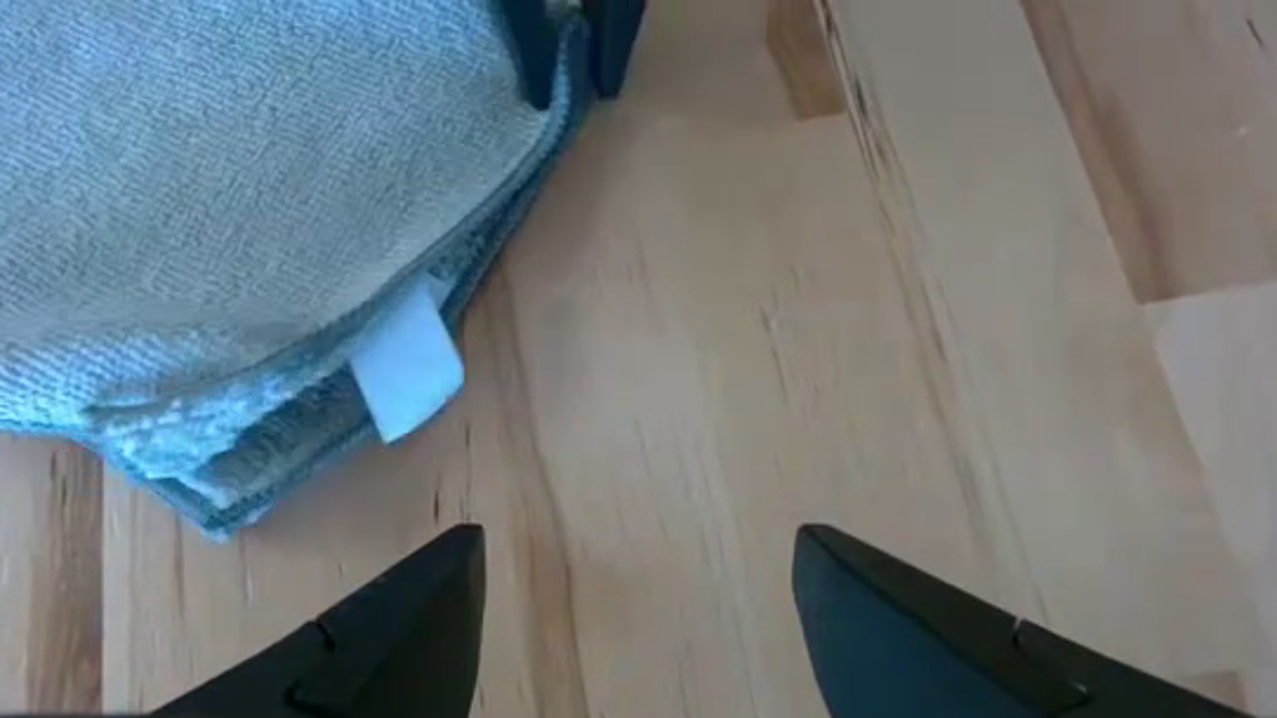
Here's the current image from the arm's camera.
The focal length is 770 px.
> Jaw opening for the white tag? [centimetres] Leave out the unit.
2.0
